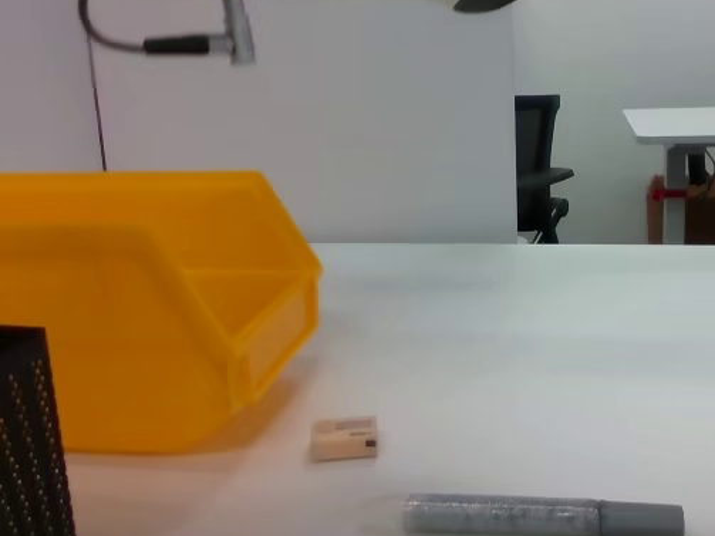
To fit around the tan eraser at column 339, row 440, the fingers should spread 18 mm.
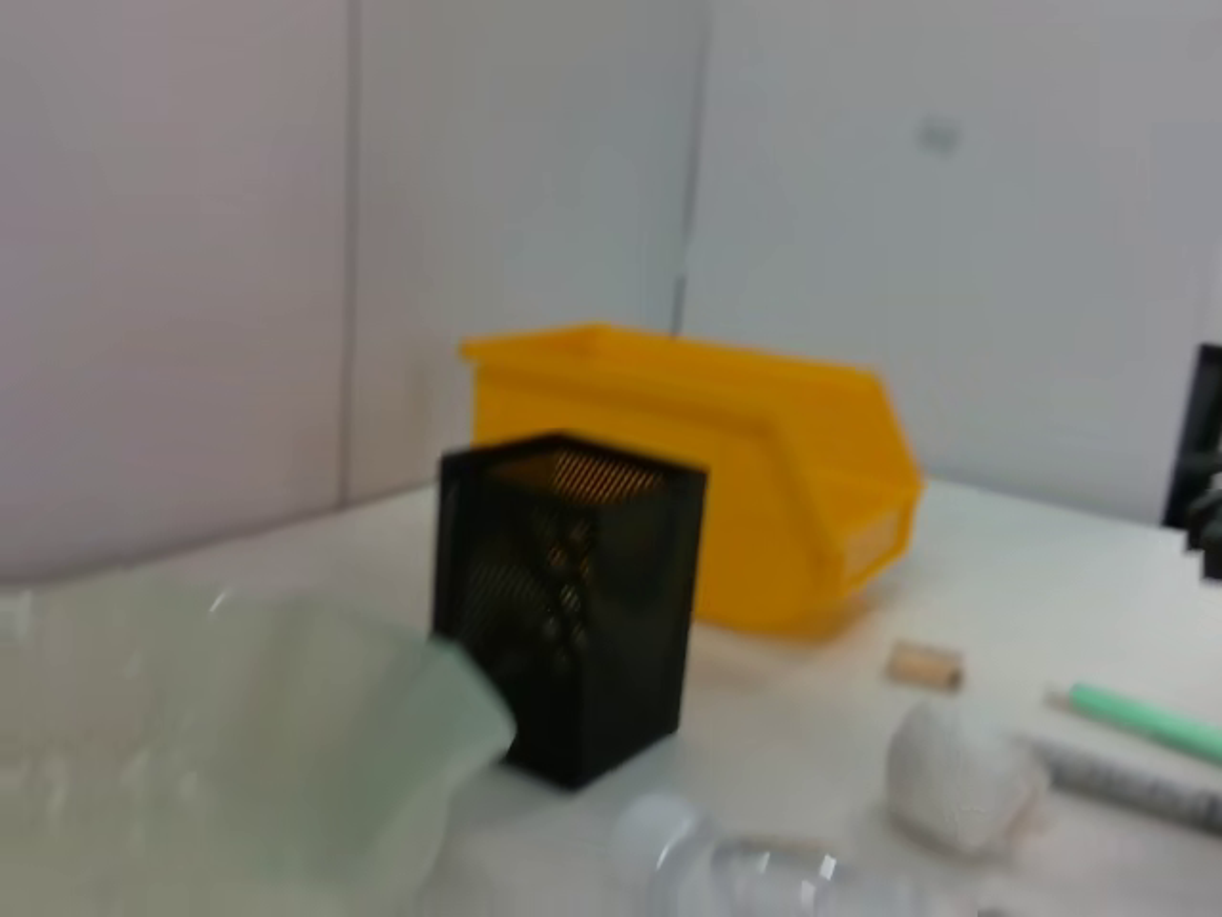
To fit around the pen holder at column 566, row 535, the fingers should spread 96 mm.
